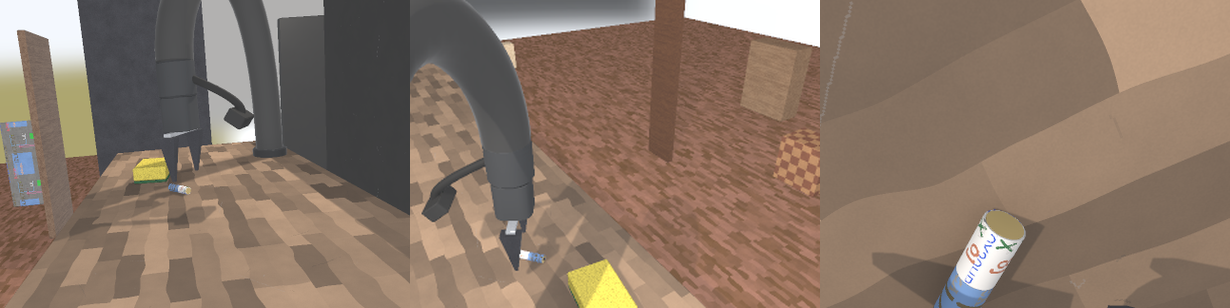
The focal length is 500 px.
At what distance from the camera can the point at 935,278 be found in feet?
0.562

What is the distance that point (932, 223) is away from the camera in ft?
0.521

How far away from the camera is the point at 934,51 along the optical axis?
0.131m

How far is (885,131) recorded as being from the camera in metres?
0.140

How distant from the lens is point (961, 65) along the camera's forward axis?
13.3 cm

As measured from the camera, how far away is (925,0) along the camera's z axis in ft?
0.407

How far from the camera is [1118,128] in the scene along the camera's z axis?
14.9 centimetres

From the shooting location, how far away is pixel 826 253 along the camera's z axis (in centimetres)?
16.0

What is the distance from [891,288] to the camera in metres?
0.171
